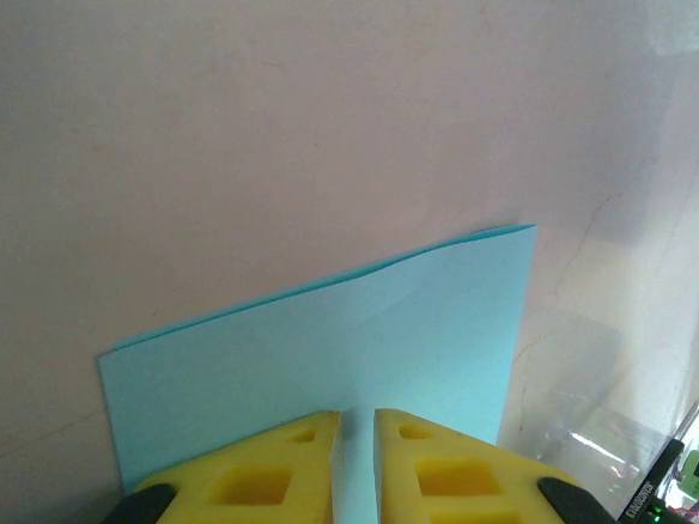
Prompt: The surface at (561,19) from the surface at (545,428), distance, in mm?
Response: Roughly 143 mm.

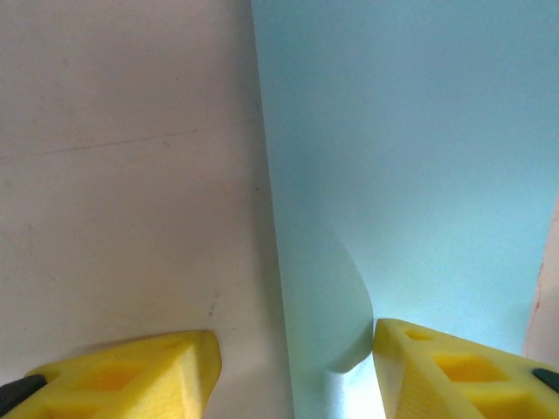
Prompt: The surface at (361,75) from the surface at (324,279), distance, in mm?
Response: Roughly 52 mm.

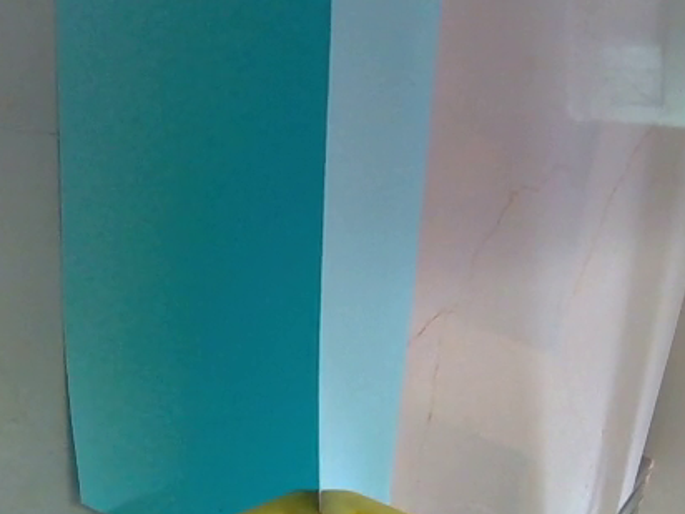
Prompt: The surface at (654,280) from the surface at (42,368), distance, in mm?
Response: Roughly 436 mm.

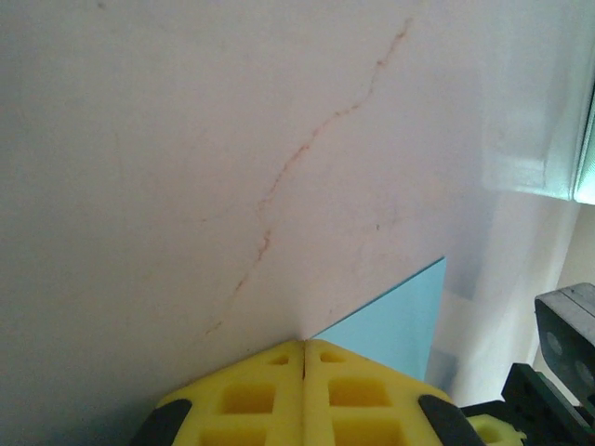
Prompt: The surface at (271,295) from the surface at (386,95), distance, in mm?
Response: Roughly 58 mm.

